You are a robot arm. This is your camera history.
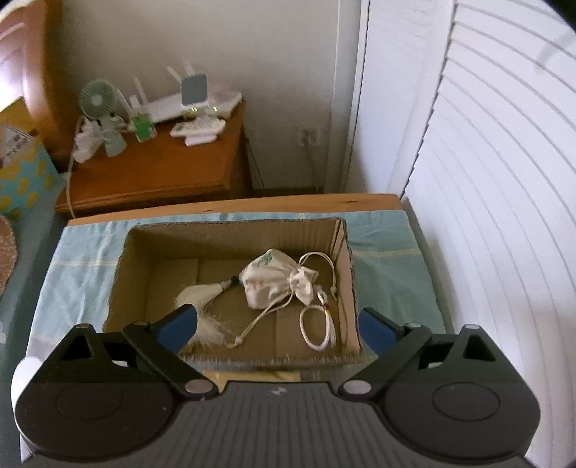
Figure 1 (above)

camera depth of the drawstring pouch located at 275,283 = 25.8 centimetres
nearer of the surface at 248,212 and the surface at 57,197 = The surface at 248,212
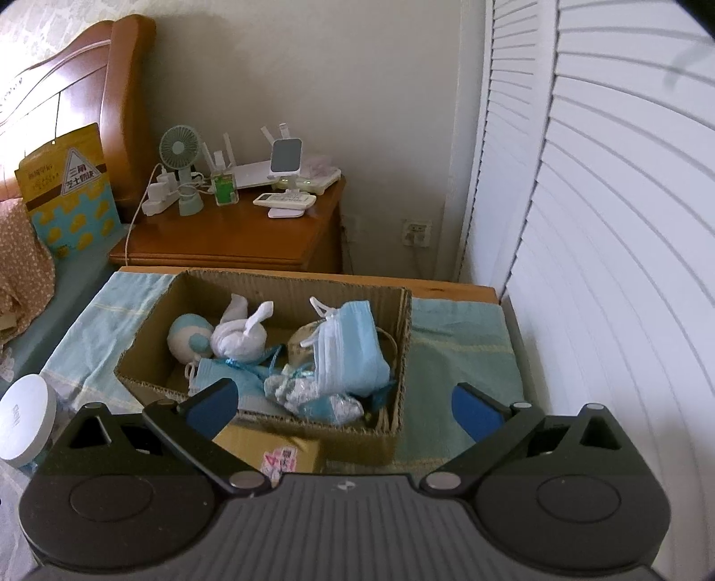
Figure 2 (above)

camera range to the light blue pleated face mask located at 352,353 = 22.6 centimetres
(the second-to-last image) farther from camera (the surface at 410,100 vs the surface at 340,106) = The surface at 340,106
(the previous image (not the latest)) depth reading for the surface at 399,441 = 3.8 centimetres
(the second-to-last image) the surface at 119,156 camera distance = 57.4 centimetres
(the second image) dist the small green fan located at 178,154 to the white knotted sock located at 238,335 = 58.6 centimetres
